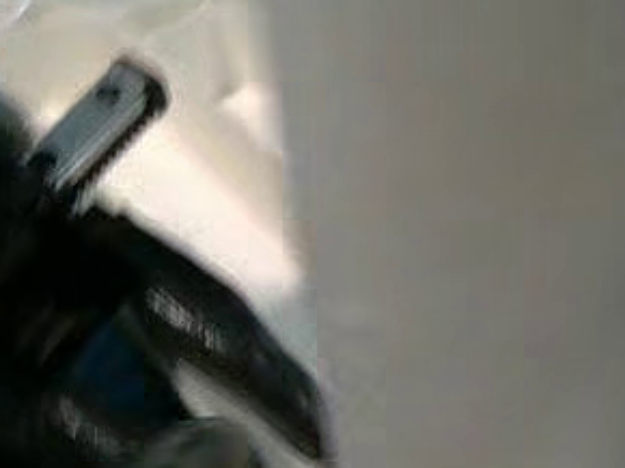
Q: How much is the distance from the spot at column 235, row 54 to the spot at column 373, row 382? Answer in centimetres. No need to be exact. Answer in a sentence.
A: As the crow flies, the spot at column 235, row 54 to the spot at column 373, row 382 is 28cm.
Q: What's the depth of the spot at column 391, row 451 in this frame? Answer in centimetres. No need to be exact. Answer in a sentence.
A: Relative to the camera, the spot at column 391, row 451 sits at a depth of 6cm.
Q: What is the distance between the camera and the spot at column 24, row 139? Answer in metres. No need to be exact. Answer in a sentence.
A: The camera sees the spot at column 24, row 139 at a depth of 0.16m.
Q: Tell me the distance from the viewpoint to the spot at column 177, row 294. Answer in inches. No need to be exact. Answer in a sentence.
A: The spot at column 177, row 294 has a depth from the camera of 7in.
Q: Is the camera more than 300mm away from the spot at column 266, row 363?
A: No.
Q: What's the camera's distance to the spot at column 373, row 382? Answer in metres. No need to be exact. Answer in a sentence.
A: From the lens, the spot at column 373, row 382 is about 0.06m away.
